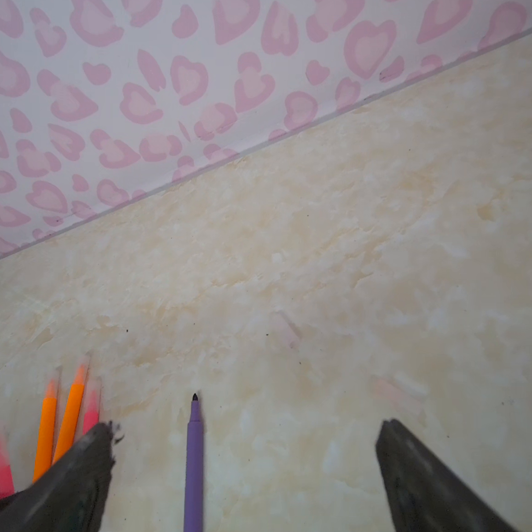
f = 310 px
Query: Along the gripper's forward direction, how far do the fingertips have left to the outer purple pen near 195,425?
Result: About 0.143 m.
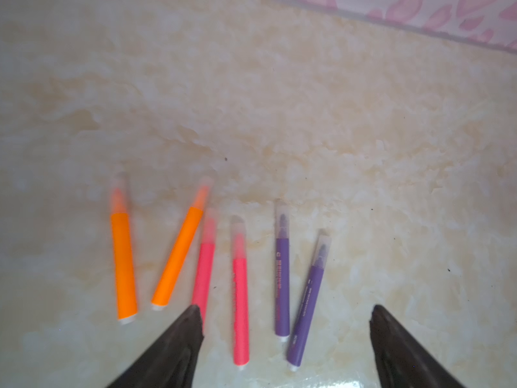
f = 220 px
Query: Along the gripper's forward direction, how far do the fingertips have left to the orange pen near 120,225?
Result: About 0.121 m.
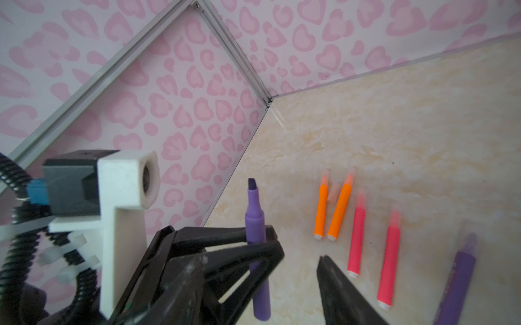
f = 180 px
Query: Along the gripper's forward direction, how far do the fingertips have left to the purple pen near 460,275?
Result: About 0.065 m.
